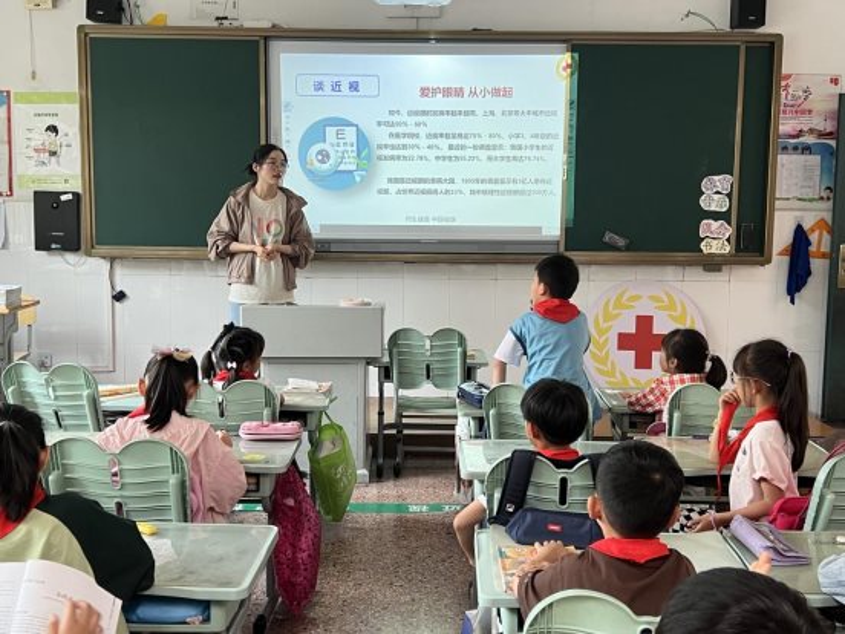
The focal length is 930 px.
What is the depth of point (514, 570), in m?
2.117
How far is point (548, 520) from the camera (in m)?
2.223
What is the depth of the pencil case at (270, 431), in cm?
323.4
